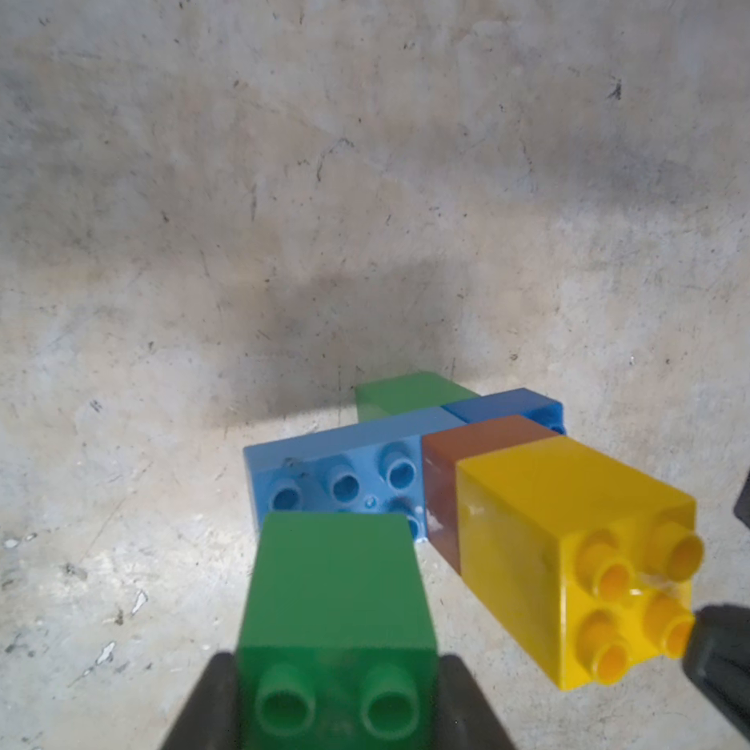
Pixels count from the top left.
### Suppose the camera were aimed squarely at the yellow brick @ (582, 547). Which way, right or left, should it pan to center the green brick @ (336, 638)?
left

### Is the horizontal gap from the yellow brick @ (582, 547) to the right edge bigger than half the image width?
no

